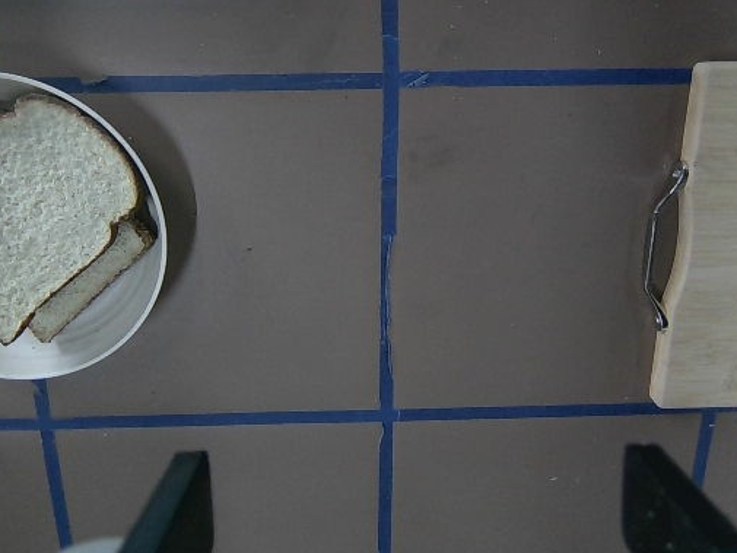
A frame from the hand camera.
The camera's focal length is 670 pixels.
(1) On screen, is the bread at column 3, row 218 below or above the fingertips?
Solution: Above.
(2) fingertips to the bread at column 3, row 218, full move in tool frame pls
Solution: Left: 0.226 m; up: 0.037 m; forward: 0.245 m.
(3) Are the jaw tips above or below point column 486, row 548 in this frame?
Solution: Above.
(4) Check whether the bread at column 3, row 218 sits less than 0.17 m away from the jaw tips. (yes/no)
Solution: No.
